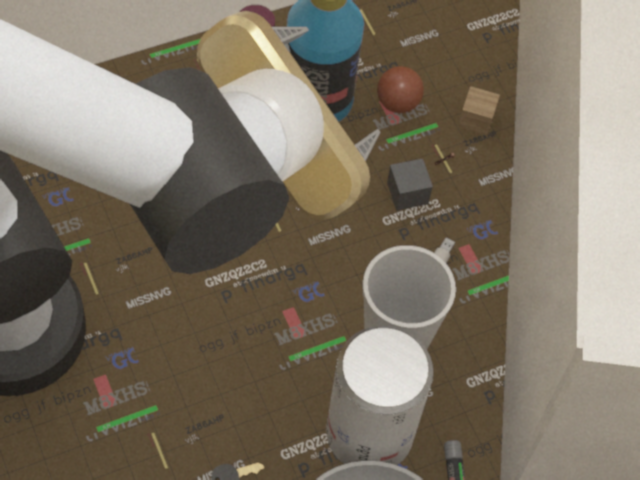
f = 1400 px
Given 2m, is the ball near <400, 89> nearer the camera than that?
Yes.
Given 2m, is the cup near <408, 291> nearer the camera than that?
Yes.
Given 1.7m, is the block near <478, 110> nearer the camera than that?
Yes.
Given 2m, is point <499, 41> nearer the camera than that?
Yes.
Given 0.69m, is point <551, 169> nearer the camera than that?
No.
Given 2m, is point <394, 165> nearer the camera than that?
Yes.
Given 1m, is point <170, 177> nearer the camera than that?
Yes.
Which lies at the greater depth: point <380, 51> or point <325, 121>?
Point <380, 51> is more distant.
